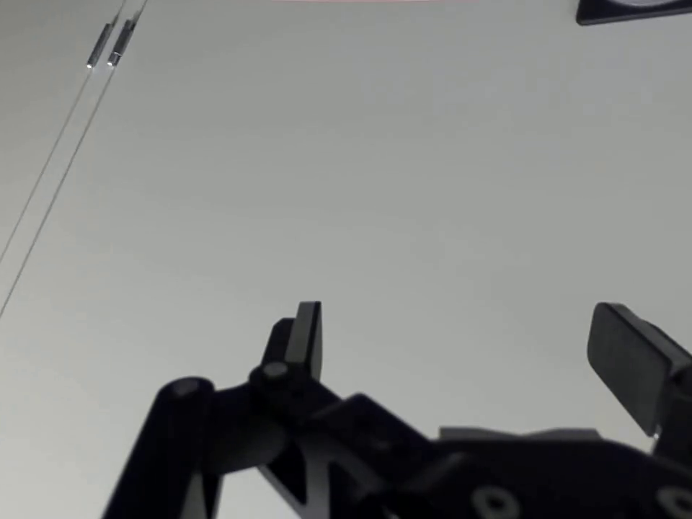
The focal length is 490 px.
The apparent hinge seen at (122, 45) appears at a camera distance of 60.4 cm.
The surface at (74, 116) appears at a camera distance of 59.9 cm.
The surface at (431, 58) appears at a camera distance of 44.0 cm.
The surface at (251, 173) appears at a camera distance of 47.8 cm.
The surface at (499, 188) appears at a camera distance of 37.9 cm.
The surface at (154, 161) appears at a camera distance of 52.8 cm.
